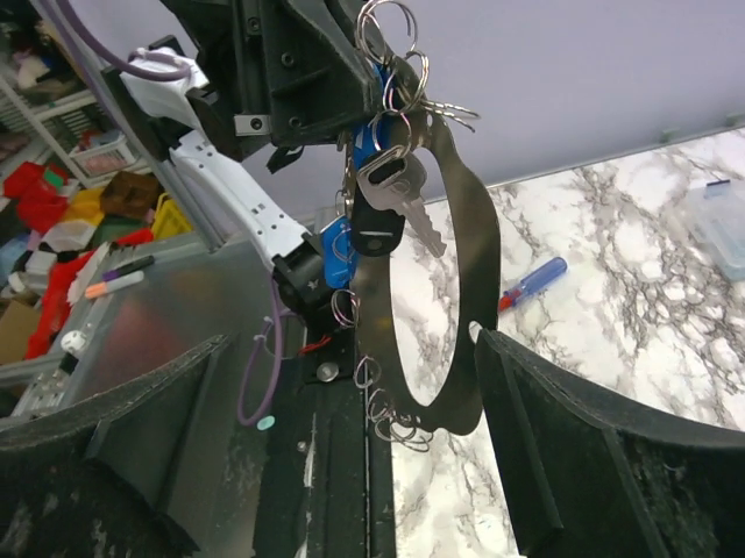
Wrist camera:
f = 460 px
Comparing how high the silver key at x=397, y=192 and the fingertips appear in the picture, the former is higher.
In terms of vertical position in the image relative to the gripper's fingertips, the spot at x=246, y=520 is further down.
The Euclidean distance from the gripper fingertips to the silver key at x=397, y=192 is 0.060 metres.
